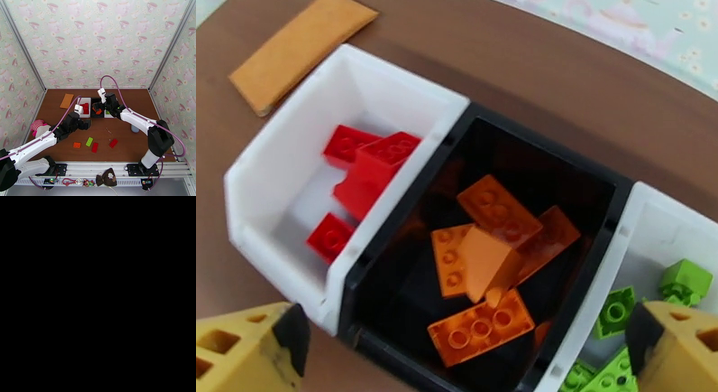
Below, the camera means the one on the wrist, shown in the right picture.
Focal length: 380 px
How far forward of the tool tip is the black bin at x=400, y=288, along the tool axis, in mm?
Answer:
124
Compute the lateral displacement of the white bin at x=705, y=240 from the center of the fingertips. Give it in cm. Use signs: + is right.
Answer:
+14.8
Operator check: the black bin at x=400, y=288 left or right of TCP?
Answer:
left
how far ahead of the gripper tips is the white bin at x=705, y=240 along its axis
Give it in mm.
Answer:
98
